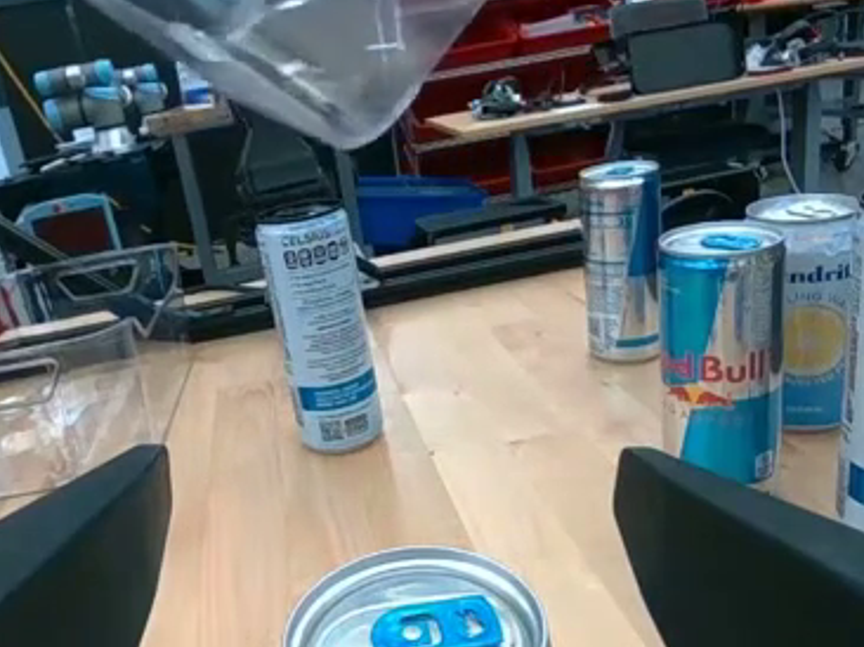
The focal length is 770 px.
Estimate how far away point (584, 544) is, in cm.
37.5
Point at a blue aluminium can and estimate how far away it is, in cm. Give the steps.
Position in the image: (622, 183)
Edge pixels: (620, 161), (620, 360)
Span in pixels = 360 − 161 = 199 px
Physical span ≈ 14.0 cm
Distance from the camera = focal length × physical span ÷ span in pixels = 770 × 14.0 ÷ 199 = 54.2 cm
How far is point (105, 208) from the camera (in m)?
2.945
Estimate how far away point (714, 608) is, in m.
0.085
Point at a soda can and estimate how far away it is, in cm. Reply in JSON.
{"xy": [419, 645], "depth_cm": 18.8}
